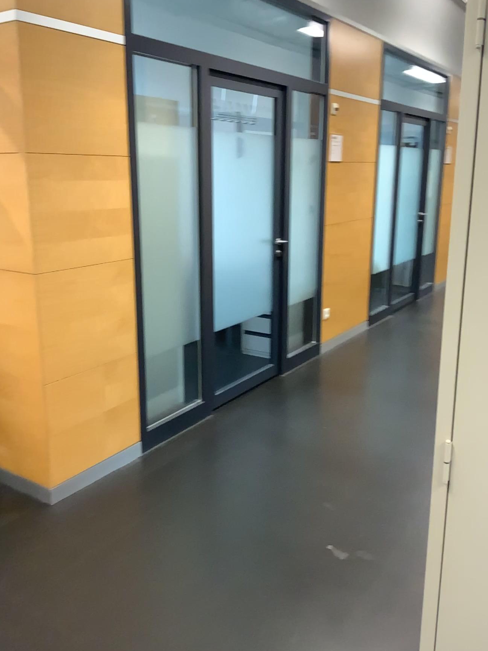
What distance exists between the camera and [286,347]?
179 inches

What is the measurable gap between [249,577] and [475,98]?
6.16 ft

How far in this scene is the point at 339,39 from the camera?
15.7ft

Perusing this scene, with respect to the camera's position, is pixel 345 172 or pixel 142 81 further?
pixel 345 172

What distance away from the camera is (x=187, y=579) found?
7.49 ft

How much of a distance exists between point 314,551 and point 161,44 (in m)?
2.55

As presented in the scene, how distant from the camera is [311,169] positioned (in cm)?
448

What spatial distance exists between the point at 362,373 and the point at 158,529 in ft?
7.74

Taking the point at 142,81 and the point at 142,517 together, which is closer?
the point at 142,517

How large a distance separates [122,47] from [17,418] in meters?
1.81

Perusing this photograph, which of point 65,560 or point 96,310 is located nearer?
point 65,560

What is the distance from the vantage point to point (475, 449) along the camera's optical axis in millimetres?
1150

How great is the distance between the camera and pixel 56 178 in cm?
260

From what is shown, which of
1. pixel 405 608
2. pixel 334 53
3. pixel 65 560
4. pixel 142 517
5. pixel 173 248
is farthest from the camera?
pixel 334 53

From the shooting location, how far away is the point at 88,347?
289 centimetres

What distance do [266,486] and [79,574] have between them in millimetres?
991

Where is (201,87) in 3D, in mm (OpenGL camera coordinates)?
(-240, 1340, -3346)

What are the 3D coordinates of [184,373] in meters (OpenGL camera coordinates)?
(-0.36, -0.29, -3.70)

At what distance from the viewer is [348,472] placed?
3106mm

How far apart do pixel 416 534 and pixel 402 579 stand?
0.34 m

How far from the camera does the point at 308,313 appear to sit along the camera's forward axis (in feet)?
15.5

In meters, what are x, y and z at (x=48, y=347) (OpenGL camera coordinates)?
(-0.88, -0.10, -2.71)

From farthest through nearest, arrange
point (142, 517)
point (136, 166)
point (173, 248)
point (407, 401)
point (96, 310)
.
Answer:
point (407, 401), point (173, 248), point (136, 166), point (96, 310), point (142, 517)
